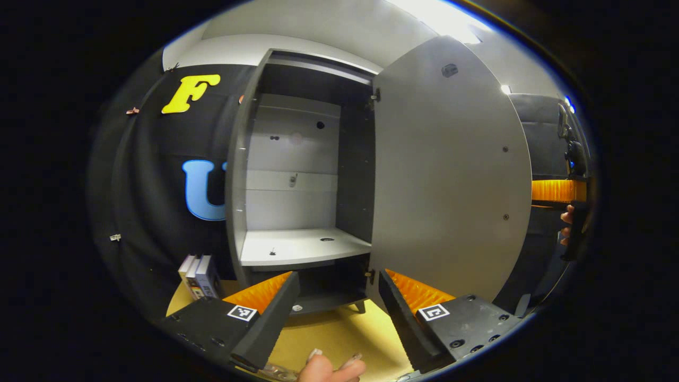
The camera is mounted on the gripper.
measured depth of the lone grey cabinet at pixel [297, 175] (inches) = 24
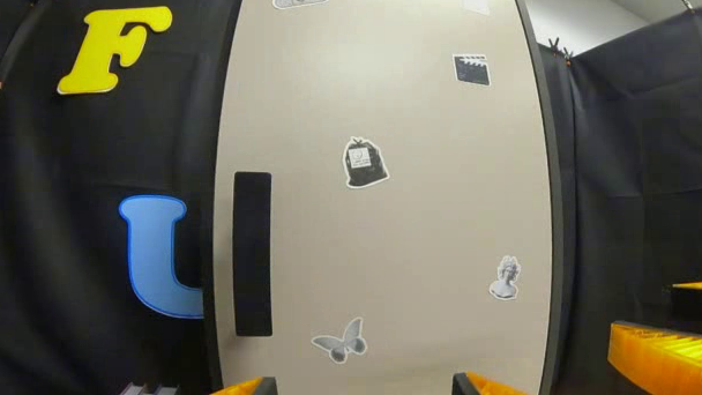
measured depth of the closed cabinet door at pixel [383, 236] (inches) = 13
